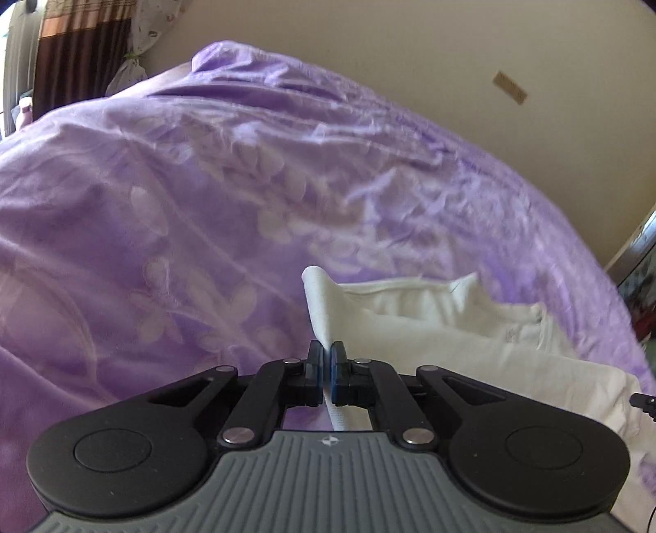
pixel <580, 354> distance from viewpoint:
38.6 cm
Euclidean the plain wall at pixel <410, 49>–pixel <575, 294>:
146.8 cm
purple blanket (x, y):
<164, 213>
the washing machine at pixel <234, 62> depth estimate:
No washing machine in view
